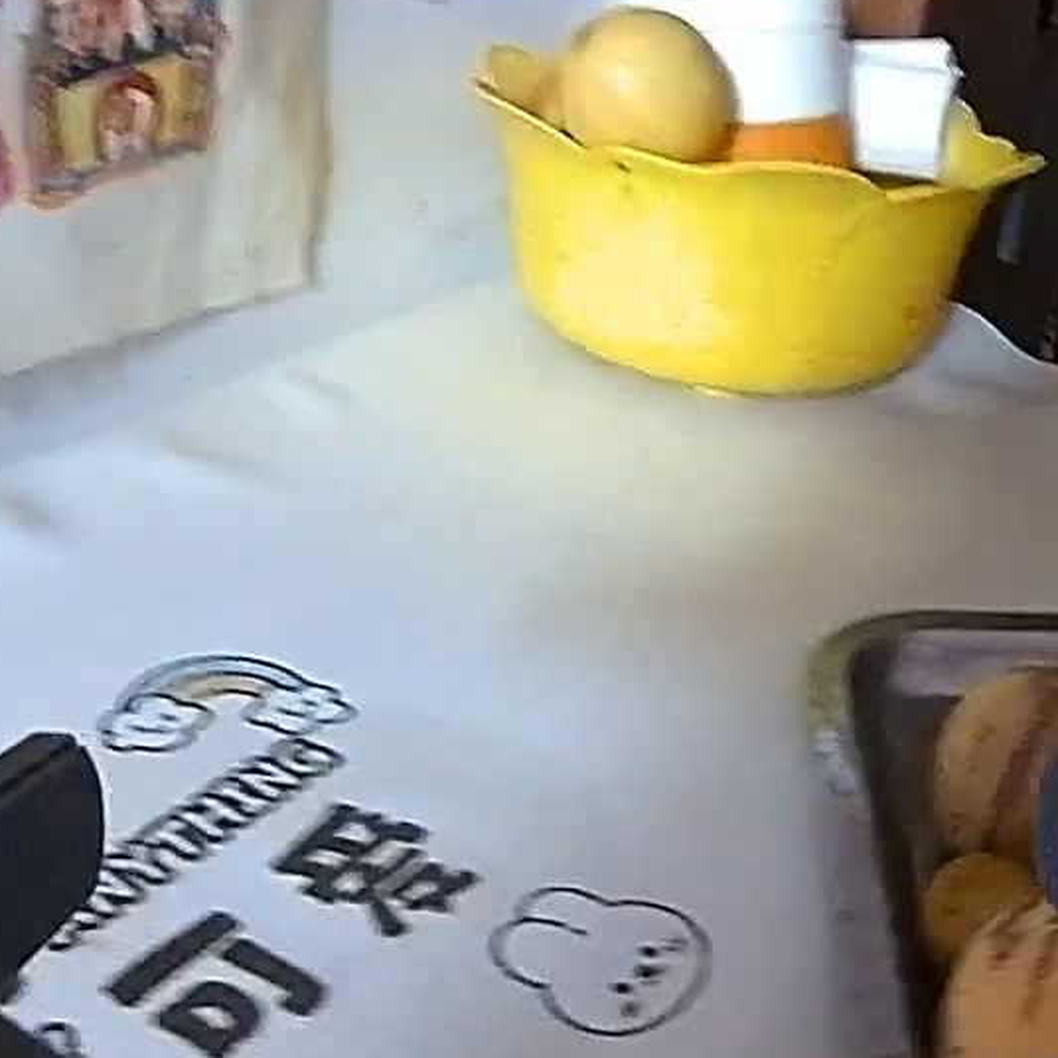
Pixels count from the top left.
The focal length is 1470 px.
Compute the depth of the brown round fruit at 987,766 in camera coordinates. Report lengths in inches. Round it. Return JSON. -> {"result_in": 11}
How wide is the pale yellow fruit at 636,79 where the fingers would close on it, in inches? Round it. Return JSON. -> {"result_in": 2}
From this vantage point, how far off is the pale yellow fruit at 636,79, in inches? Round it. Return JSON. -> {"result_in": 18}
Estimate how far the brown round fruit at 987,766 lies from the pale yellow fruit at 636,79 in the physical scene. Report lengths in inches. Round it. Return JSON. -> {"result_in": 10}
